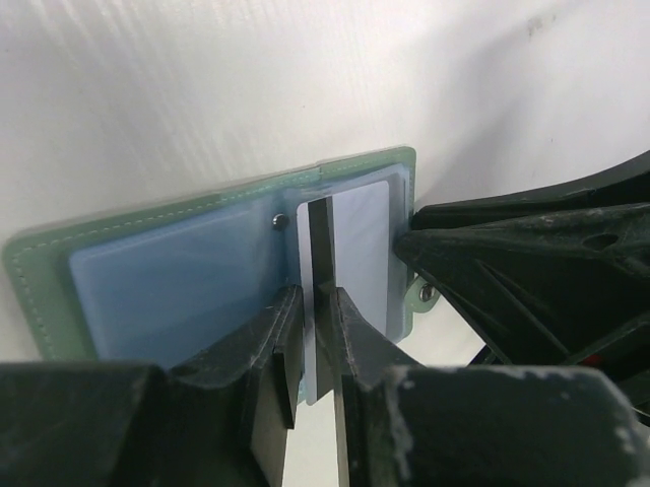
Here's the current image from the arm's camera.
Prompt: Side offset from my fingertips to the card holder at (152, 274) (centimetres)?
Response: left 5.0 centimeters

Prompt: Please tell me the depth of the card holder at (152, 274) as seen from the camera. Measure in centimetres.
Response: 12.3 centimeters

